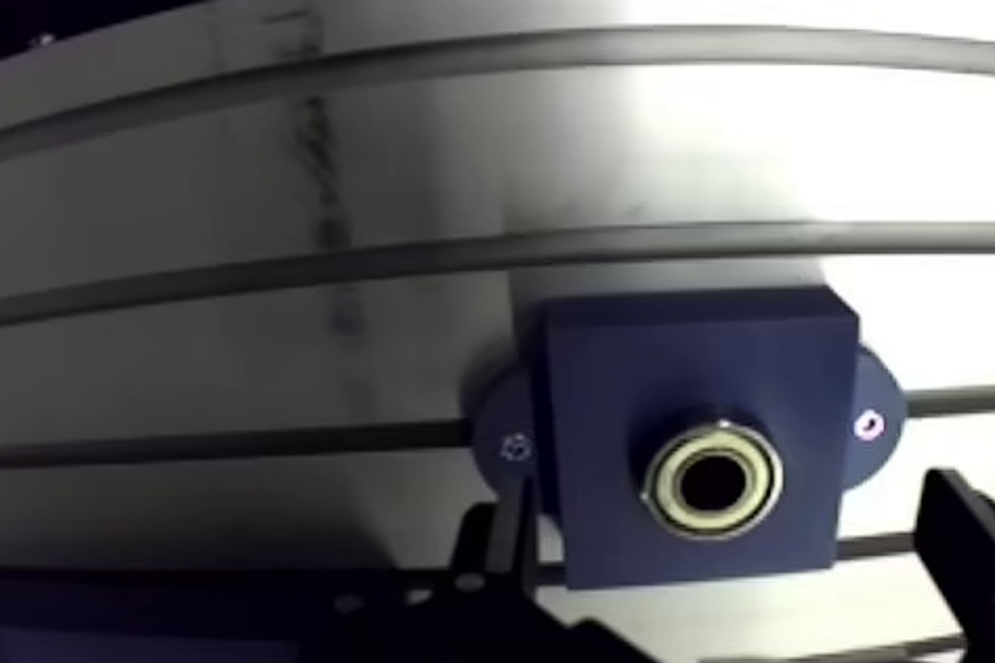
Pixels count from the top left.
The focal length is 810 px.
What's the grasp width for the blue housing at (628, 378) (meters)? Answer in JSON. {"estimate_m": 0.076}
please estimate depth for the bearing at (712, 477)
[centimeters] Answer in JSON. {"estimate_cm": 19.6}
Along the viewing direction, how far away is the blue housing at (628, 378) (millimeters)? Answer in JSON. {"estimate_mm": 188}
